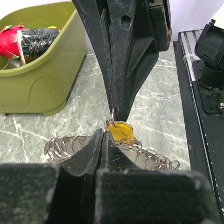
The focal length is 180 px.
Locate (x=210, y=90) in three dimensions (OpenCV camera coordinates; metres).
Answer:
(0.242, -0.053, 0.445)

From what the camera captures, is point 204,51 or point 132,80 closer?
point 132,80

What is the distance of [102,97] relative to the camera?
20.15 inches

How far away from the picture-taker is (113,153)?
0.095 meters

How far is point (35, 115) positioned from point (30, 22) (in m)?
0.371

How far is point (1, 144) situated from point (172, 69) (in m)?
0.512

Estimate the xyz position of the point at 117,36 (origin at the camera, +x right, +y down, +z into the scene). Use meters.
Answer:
(0.004, -0.055, 0.133)

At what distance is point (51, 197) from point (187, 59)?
1.977ft

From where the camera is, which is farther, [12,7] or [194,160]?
[12,7]

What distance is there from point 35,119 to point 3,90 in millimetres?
118

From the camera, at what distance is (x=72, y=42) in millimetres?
518

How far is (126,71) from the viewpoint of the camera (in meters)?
0.149

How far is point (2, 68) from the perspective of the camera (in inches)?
23.05

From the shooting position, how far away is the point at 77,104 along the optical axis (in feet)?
1.679

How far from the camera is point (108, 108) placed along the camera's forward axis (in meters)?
0.482

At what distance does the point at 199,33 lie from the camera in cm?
63.9

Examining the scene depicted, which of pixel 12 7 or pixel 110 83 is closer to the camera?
pixel 110 83
